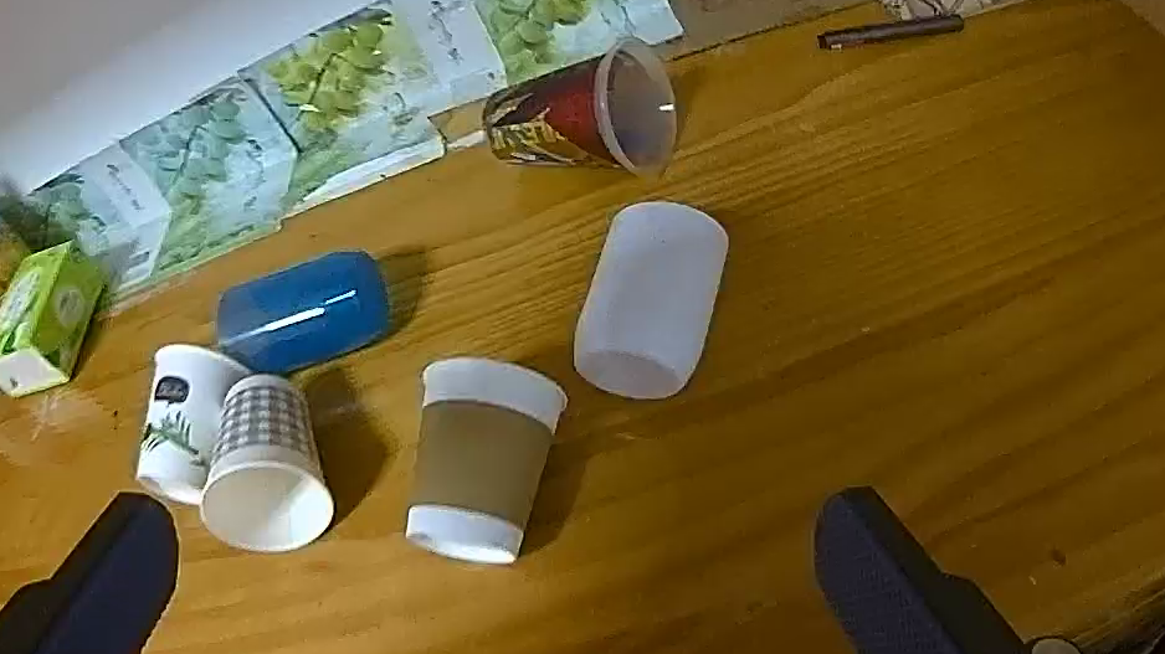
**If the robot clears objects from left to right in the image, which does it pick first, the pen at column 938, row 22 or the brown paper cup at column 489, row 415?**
the brown paper cup

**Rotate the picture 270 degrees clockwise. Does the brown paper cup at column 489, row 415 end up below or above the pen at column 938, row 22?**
below

